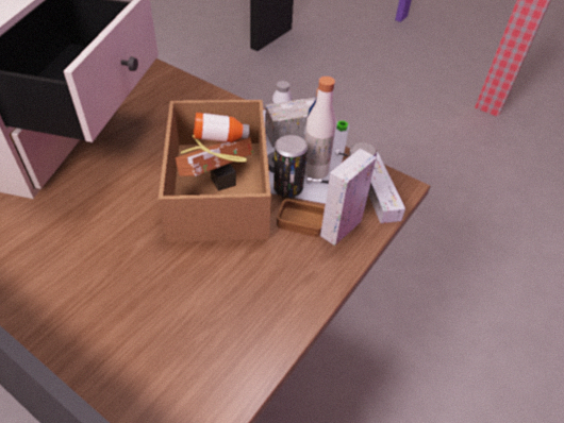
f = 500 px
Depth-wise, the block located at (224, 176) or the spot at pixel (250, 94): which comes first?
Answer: the block located at (224, 176)
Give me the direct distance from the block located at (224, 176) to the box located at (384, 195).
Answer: 0.34 metres
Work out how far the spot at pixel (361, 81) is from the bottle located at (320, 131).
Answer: 1.88 metres
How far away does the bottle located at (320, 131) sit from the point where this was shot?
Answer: 1.01 metres
